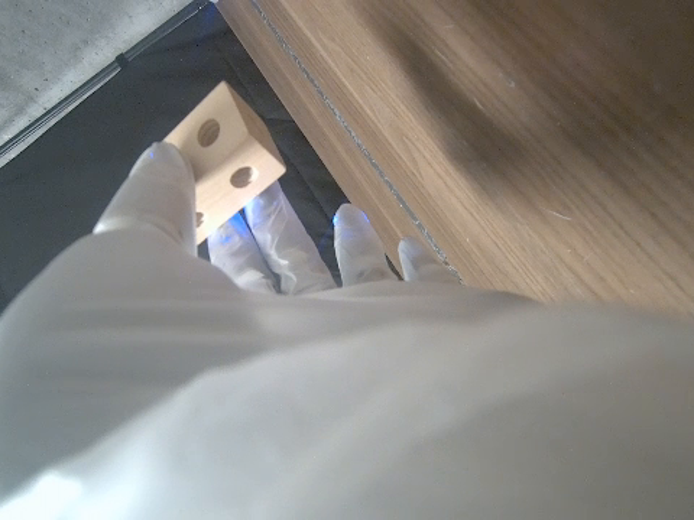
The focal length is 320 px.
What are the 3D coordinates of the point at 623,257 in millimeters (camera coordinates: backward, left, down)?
(-150, -115, 0)

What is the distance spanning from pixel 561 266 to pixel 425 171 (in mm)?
117

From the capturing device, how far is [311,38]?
12.68 inches

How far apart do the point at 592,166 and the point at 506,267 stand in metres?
0.114

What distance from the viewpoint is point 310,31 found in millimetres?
314

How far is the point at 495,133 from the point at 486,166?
24mm

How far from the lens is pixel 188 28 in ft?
2.544

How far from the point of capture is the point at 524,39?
0.131 meters

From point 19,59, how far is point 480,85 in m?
1.036

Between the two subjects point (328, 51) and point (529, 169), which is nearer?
point (529, 169)

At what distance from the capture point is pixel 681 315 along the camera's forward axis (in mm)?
143

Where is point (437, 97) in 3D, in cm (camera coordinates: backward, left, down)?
(-19.8, -5.1, -8.7)

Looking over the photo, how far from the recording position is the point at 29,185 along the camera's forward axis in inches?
29.11

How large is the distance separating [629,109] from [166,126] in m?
0.837

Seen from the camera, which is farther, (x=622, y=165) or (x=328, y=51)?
(x=328, y=51)

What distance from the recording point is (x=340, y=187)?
2.099ft

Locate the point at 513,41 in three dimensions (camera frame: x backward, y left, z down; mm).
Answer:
(-135, -63, -78)

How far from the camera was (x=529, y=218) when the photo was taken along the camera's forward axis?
189 mm

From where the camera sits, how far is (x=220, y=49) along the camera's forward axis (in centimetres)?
75.0

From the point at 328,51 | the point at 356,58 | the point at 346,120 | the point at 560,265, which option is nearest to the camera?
the point at 560,265

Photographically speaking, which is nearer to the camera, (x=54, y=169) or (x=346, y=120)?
(x=346, y=120)

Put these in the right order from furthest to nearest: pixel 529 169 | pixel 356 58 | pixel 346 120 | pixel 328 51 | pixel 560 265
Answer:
pixel 346 120 → pixel 328 51 → pixel 356 58 → pixel 560 265 → pixel 529 169

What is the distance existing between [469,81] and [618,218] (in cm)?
8.5
